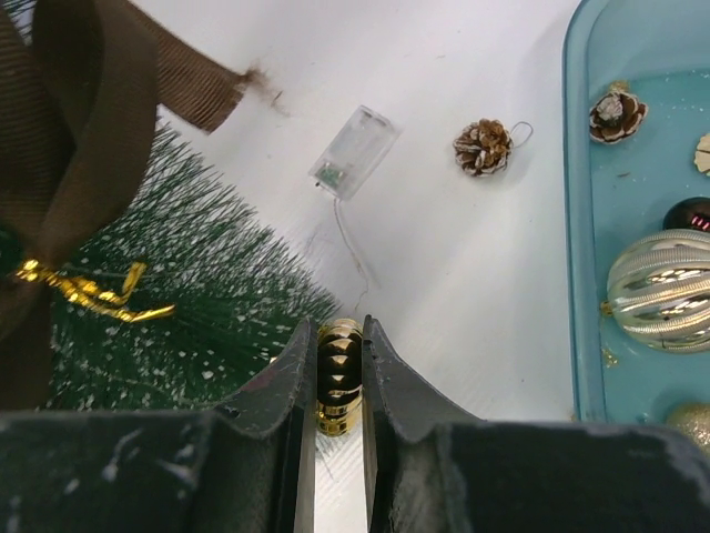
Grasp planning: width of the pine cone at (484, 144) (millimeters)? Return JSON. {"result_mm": 40}
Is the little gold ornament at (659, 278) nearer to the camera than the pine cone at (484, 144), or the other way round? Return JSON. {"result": "little gold ornament"}
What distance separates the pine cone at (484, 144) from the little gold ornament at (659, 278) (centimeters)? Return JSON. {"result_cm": 14.6}
